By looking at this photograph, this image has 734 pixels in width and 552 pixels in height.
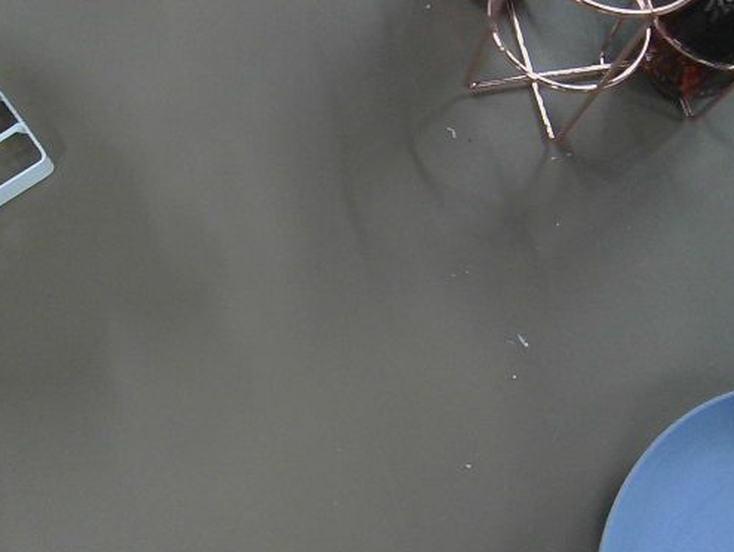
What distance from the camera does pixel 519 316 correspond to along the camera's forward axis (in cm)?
37.9

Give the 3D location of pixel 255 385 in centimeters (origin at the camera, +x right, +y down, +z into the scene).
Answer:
(-5.7, 5.6, 35.1)

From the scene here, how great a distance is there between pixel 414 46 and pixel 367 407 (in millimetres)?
220

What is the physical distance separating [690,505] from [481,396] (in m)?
0.119

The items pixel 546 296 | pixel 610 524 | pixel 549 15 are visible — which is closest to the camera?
pixel 610 524

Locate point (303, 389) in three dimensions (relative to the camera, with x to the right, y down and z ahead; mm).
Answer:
(-33, 59, 353)

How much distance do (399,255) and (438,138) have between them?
0.252ft

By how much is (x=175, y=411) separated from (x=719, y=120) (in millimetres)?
362

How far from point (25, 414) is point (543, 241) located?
0.289 m

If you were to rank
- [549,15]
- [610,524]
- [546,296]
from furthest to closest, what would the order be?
[549,15]
[546,296]
[610,524]

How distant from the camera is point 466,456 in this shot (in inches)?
13.89

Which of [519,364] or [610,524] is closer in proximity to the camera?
[610,524]

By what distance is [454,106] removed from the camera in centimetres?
41.5

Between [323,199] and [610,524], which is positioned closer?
[610,524]

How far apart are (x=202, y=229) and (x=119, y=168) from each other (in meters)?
0.059

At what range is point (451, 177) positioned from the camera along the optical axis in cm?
40.0

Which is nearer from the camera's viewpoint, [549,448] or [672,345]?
[549,448]

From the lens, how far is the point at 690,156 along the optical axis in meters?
0.422

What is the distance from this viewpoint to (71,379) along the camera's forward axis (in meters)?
0.342

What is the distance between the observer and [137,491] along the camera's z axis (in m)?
0.329

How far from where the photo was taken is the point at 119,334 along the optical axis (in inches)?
13.84

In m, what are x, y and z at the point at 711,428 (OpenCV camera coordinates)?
(0.175, 0.078, 0.356)

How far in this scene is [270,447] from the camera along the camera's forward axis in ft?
1.124
